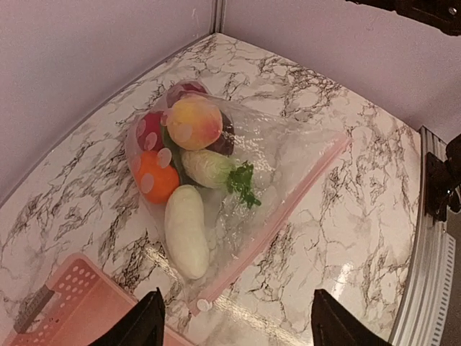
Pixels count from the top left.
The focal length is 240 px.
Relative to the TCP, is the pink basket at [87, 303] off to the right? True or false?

False.

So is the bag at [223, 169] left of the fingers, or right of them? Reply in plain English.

For alignment with the bag at [223, 169], the direction of travel is left.

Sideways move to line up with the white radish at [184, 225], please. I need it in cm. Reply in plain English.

The side-to-side move that centers the gripper on the white radish at [184, 225] is 6.2 cm left.

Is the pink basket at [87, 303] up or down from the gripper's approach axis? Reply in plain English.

For pointing at the pink basket at [87, 303], the required vertical shift in the tool frame is down.

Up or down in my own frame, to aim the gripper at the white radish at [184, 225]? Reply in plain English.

In the end effector's frame, the vertical direction toward the white radish at [184, 225] is down.

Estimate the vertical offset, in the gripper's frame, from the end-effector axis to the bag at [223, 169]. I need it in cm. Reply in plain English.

The gripper's vertical error to the bag at [223, 169], expressed in its own frame, is 3.8 cm down.

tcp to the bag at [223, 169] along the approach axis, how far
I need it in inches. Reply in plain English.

The bag at [223, 169] lies ahead of the gripper tips, along the gripper axis, by 9.3 in.

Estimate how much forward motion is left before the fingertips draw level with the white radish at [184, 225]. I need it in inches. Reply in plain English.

Along the gripper's pointing direction, the white radish at [184, 225] lies ahead of the fingertips by 6.8 in.

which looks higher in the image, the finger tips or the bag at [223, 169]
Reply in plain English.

In the image, the bag at [223, 169] appears higher than the finger tips.

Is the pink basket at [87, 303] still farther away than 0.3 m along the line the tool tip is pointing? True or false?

False.

